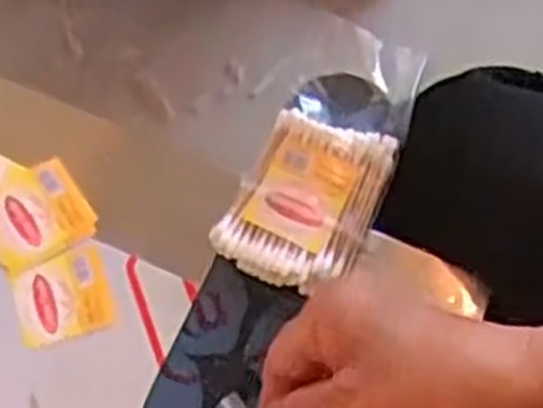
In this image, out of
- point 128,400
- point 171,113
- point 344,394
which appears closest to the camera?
point 344,394

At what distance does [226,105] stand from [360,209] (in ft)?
1.863

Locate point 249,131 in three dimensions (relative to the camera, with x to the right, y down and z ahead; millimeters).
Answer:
(-22, -71, 994)

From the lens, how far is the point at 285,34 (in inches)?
44.70

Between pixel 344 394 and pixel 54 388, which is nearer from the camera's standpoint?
pixel 344 394

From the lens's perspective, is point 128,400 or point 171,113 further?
point 171,113

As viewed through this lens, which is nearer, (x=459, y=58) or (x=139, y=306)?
(x=139, y=306)

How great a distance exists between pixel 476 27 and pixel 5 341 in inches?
29.70

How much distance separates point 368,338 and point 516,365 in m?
0.055

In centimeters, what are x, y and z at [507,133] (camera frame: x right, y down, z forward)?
(11.0, -3.3, 46.9)

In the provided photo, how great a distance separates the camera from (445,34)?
108.1cm

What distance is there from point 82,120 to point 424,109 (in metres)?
0.165

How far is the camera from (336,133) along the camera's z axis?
455 millimetres

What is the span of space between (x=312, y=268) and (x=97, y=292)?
0.100m

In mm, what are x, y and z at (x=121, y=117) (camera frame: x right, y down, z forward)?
(-152, -88, 1027)

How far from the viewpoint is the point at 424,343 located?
1.209 feet

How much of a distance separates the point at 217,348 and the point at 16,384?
3.65 inches

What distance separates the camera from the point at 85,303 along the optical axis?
0.458 metres

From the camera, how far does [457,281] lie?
45.1 centimetres

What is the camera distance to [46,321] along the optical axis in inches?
18.01

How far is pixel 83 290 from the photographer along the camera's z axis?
460 millimetres

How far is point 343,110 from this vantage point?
18.41 inches

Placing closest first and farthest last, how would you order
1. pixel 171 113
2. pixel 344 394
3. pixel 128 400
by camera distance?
pixel 344 394, pixel 128 400, pixel 171 113
